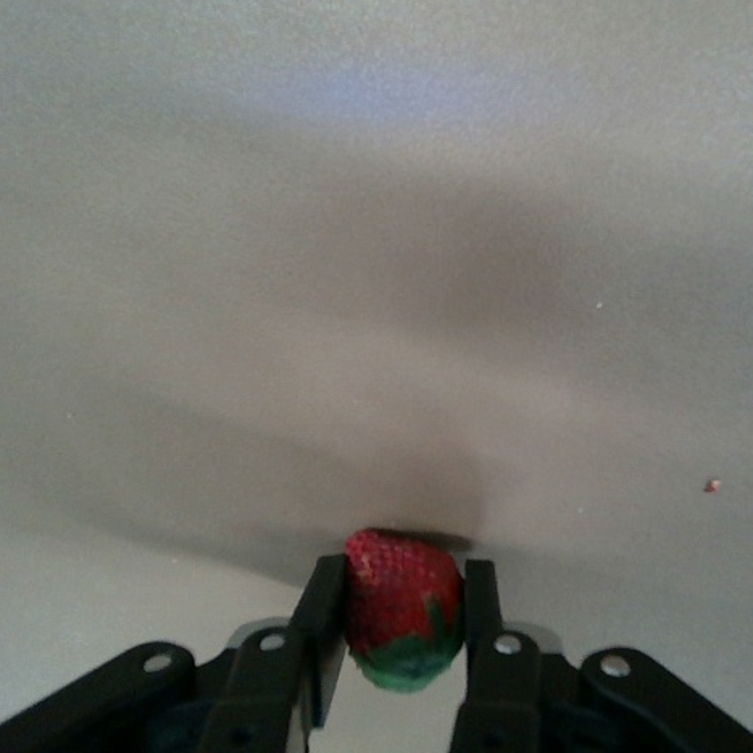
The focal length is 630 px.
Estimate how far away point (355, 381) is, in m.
0.143
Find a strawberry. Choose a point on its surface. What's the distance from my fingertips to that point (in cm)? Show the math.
Where the fingertips would meet: at (409, 595), depth ≈ 16.4 cm
Strawberry: at (405, 623), depth ≈ 14.0 cm
Forward = object depth - fingertip depth = 14.0 - 16.4 = -2.4 cm
Right of the fingertips ≈ 0.1 cm
Down from the fingertips ≈ -0.2 cm
Distance = √(forward² + right² + down²) = √((-2.4)² + 0.1² + (-0.2)²) = 2.4 cm
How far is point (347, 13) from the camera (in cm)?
11.3
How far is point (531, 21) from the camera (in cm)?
11.1
